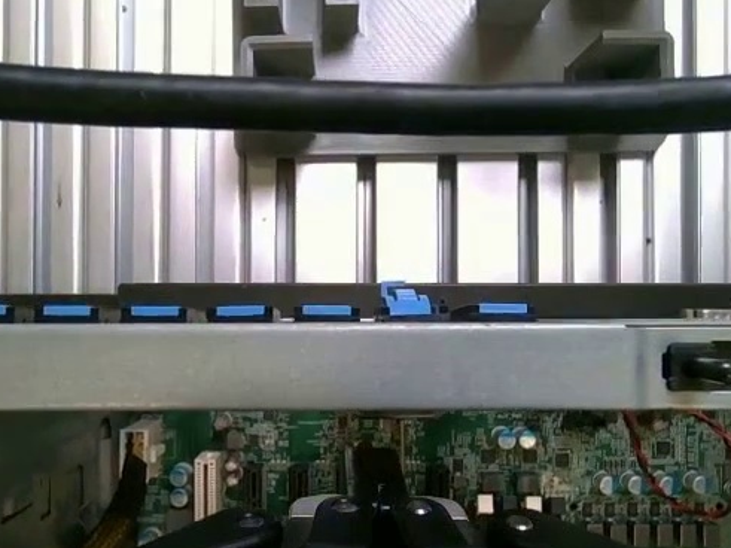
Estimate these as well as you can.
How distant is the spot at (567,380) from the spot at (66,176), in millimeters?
256 mm.
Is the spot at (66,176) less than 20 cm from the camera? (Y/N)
N.
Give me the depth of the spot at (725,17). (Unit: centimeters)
31.0 cm.
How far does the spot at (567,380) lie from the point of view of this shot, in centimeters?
11.4 cm.
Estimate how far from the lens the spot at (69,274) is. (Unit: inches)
10.8 in.
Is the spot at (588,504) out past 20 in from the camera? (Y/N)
N.
